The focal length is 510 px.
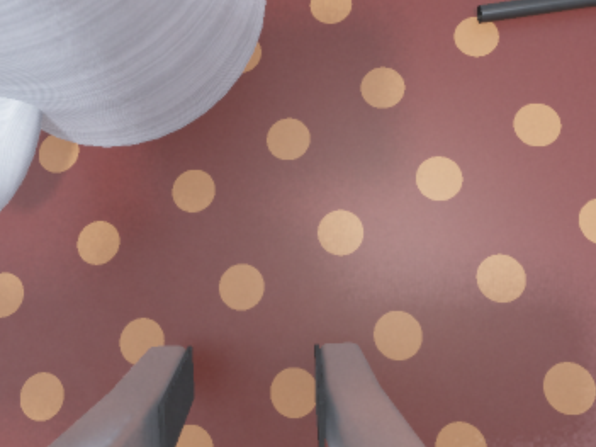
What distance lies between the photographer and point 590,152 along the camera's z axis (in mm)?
119

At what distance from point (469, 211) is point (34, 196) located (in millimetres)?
108

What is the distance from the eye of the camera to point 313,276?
122mm

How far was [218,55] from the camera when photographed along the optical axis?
0.12 meters

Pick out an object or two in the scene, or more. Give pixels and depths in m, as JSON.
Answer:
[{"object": "mug", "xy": [19, 33], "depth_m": 0.080}]

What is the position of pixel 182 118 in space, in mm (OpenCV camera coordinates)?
(-29, -26, 127)

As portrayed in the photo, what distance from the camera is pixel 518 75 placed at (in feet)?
0.41

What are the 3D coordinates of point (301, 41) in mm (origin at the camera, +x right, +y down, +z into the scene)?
(1, -47, 131)

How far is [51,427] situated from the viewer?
0.403ft

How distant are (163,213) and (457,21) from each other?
8.8cm

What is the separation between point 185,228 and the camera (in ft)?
0.42

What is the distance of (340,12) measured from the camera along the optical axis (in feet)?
0.43

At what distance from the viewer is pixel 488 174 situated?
121mm
